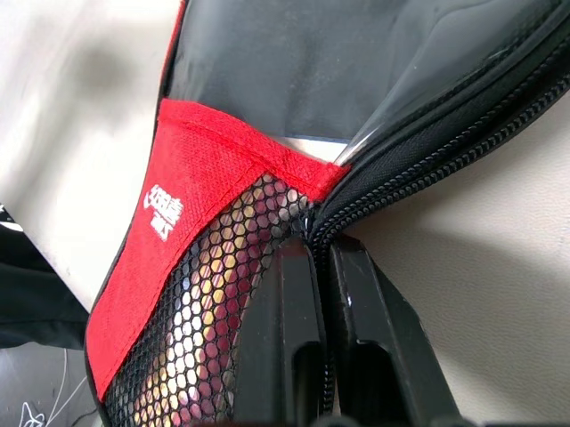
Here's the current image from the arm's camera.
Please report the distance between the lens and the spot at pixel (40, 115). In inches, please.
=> Around 10.4 inches
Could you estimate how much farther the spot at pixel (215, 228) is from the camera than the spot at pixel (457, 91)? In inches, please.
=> Around 1.4 inches
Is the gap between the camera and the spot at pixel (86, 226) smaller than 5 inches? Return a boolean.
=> False
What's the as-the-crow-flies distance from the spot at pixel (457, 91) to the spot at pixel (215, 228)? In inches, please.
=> Around 2.9 inches
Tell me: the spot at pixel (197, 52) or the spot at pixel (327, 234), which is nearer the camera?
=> The spot at pixel (327, 234)
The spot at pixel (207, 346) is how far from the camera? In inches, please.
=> Around 4.0 inches
